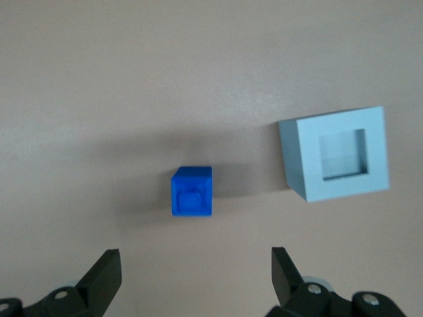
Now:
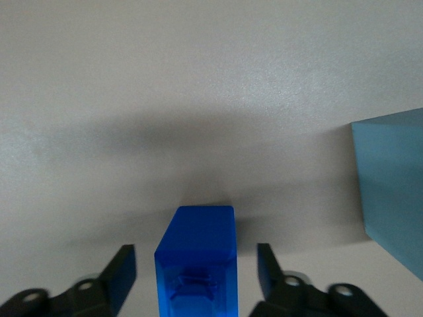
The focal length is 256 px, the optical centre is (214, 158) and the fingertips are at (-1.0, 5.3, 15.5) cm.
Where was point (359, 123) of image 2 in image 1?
[283, 121]
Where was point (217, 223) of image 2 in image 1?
[202, 171]
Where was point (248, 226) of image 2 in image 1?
[220, 178]
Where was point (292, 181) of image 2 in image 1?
[246, 153]
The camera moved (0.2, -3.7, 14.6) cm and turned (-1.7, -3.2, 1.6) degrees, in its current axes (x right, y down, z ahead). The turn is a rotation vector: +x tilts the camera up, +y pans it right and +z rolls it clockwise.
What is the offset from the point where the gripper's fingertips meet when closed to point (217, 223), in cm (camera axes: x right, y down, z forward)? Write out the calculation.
In image 1: (202, 171)
Lens distortion: small
Corrected for the turn = (202, 171) rotated by (1.7, 3.2, -1.6) degrees = (217, 164)
Shift in y = 164 - 223 = -59 px
Pixels from centre = 164 - 158 = 6 px
Depth = (focal length · move down - pixels from centre · move ahead) / shift = (256 · (-3.7) - 6 · 14.6) / (-59) = (-947.2 - 87.6) / (-59) = -1034.8 / (-59) = 17.5 cm
Right of the camera = (x - centre x) · depth / focal length = (217 - 214) · 17.5 / 256 = 0.2 cm
Down from the camera = (y - centre y) · depth / focal length = (223 - 158) · 17.5 / 256 = 4.4 cm
From the fingertips = (right, down, depth) - fingertips = (0.2, 4.4, 17.5) - (-1.0, 5.3, 15.5) = (1.2, -0.9, 2.0) cm
Would closing now pinch that exact spot? no
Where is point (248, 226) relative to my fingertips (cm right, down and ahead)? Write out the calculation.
In image 1: (220, 178)
Lens distortion: small
Corrected for the turn = (220, 178) rotated by (1.7, 3.2, -1.6) degrees = (235, 170)
Shift in y = 170 - 226 = -56 px
Pixels from centre = 170 - 158 = 12 px
Depth = (focal length · move down - pixels from centre · move ahead) / shift = (256 · (-3.7) - 12 · 14.6) / (-56) = (-947.2 - 175.2) / (-56) = -1122.4 / (-56) = 20.0 cm
Right of the camera = (x - centre x) · depth / focal length = (248 - 214) · 20.0 / 256 = 2.7 cm
Down from the camera = (y - centre y) · depth / focal length = (226 - 158) · 20.0 / 256 = 5.3 cm
From the fingertips = (right, down, depth) - fingertips = (2.7, 5.3, 20.0) - (-1.0, 5.3, 15.5) = (3.7, 0.0, 4.5) cm
Would closing now pinch that exact spot? no
